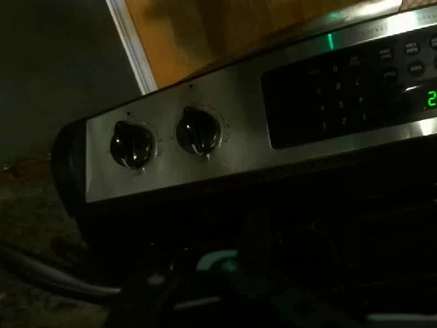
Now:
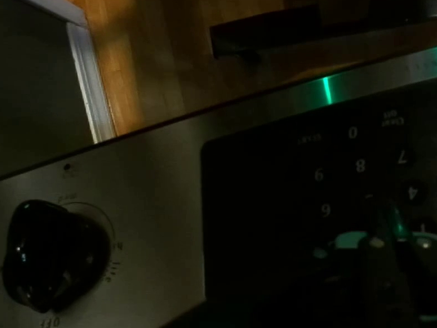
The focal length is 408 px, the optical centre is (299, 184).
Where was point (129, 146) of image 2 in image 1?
[222, 75]
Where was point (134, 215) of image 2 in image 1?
[232, 111]
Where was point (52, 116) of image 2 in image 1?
[82, 5]
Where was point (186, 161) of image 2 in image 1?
[254, 83]
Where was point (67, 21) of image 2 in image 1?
out of view
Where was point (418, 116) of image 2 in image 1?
[366, 60]
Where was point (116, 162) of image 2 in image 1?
[217, 83]
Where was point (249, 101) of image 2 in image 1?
[282, 49]
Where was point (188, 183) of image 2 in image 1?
[256, 95]
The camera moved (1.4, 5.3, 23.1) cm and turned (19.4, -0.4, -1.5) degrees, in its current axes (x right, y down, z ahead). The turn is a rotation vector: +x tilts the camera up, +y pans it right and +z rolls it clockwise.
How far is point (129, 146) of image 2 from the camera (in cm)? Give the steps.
Same point in image 1: (222, 75)
Lens distortion: small
Corrected for the turn = (222, 75) rotated by (-19.4, 0.4, 1.5) degrees = (228, 214)
Disparity in x = 228 − 129 = 99 px
Pixels from centre = 228 − 299 = -71 px
Depth = (focal length × move right − pixels from centre × move ahead) ÷ disparity = (408 × 1.4 − (-71) × 23.1) ÷ 99 = (571.2 − (-1640.1)) ÷ 99 = 2211.3 ÷ 99 = 22.3 cm
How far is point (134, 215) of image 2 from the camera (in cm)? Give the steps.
Same point in image 1: (232, 111)
Lens distortion: small
Corrected for the turn = (232, 111) rotated by (-19.4, 0.4, 1.5) degrees = (235, 249)
Disparity in x = 235 − 134 = 101 px
Pixels from centre = 235 − 299 = -64 px
Depth = (focal length × move right − pixels from centre × move ahead) ÷ disparity = (408 × 1.4 − (-64) × 23.1) ÷ 101 = (571.2 − (-1478.4)) ÷ 101 = 2049.6 ÷ 101 = 20.3 cm
